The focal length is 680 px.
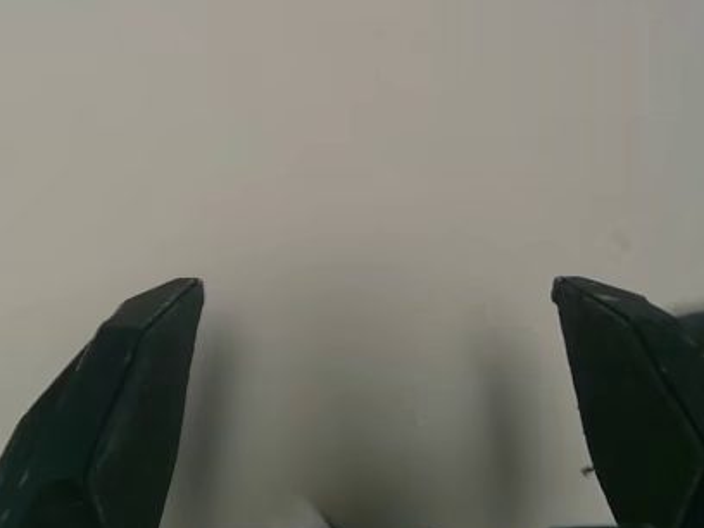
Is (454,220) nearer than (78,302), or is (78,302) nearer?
(78,302)

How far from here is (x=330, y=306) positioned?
0.17 meters

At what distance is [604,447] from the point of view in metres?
0.11

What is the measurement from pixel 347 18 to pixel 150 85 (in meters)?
0.06

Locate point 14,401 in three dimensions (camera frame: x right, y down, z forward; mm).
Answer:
(-73, 30, 143)

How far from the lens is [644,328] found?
10.1 centimetres

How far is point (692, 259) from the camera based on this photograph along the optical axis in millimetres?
220

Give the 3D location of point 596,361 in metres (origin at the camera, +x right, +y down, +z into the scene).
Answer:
(0.039, 0.015, 0.111)

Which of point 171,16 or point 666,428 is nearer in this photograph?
point 666,428

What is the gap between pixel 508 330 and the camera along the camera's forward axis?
0.19 meters

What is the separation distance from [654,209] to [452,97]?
0.247 ft

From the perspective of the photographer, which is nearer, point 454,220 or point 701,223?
point 454,220

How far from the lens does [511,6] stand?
0.20 m

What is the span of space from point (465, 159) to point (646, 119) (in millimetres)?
69

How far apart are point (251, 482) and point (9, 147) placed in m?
0.10

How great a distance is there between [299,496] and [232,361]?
0.119 ft

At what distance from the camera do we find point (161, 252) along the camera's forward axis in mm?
159

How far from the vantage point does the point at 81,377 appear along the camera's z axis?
0.288ft

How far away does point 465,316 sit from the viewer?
18.7 centimetres

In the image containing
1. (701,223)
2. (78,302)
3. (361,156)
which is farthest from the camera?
(701,223)

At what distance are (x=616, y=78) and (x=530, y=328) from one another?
0.281 ft

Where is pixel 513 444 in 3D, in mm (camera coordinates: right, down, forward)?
(43, 49, 189)

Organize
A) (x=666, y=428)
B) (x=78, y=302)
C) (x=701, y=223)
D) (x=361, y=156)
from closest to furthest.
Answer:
(x=666, y=428) → (x=78, y=302) → (x=361, y=156) → (x=701, y=223)
